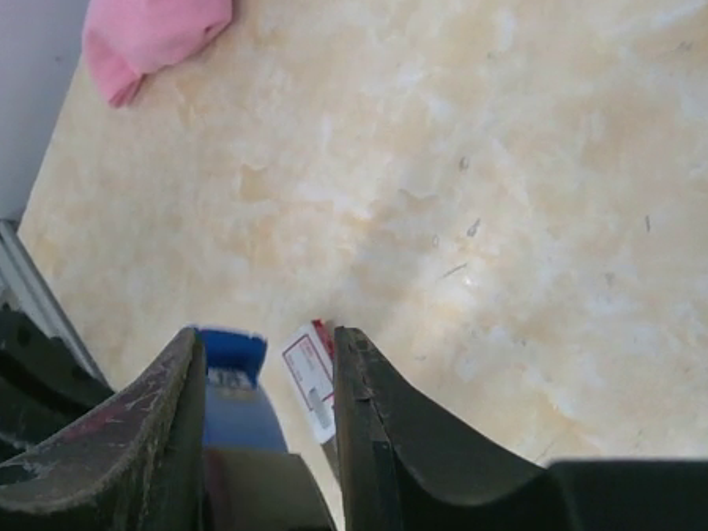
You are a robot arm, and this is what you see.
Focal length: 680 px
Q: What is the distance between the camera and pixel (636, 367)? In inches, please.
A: 13 inches
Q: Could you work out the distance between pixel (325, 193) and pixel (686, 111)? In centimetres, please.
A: 22 centimetres
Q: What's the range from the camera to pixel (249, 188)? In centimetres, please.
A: 51 centimetres
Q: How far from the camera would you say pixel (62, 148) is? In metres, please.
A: 0.70 metres
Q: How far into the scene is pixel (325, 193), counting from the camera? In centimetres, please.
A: 46 centimetres
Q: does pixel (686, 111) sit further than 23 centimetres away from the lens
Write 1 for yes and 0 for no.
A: 1
